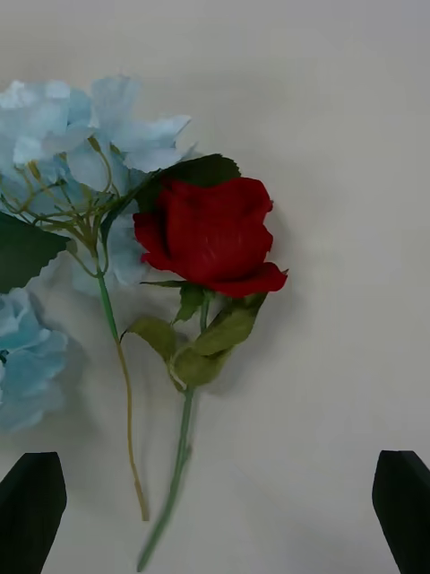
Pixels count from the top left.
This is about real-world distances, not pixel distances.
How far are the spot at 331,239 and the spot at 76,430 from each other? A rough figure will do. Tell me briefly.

26 cm

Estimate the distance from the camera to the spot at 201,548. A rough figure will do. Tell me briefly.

I'd estimate 27 cm.

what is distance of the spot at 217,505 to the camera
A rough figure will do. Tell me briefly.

It's 26 cm away.

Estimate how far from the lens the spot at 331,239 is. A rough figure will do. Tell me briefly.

That's 22 cm.

